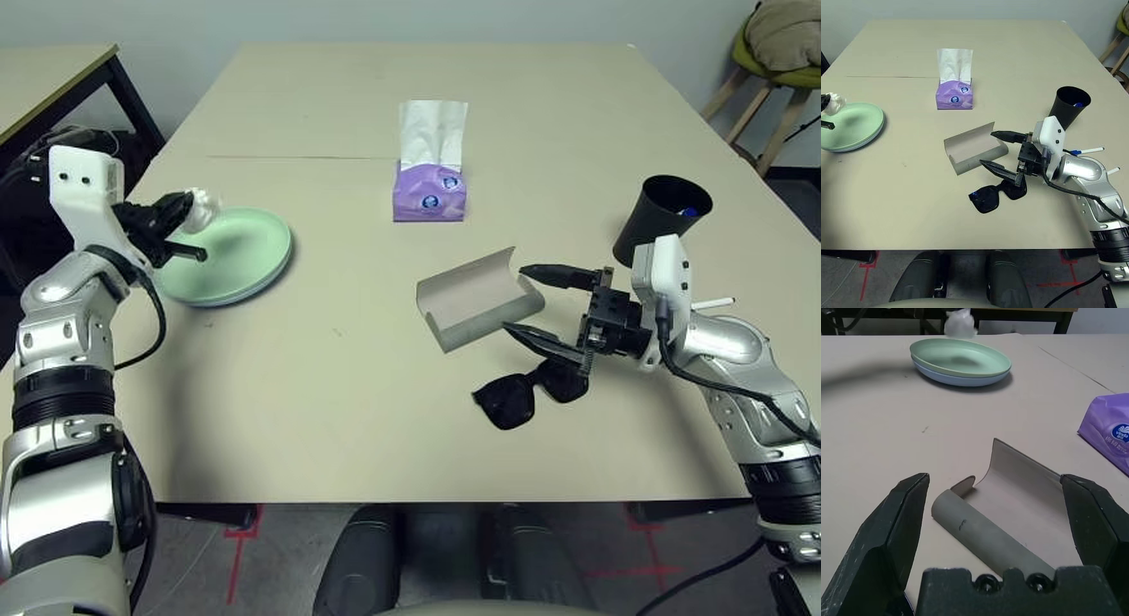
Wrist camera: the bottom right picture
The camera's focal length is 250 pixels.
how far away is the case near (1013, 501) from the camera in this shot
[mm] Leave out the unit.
258
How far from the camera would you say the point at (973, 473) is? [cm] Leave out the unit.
28.2
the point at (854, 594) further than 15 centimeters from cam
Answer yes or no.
No
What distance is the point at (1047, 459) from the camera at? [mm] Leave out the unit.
317
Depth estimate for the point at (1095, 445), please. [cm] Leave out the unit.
34.1
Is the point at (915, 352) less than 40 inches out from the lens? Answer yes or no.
Yes
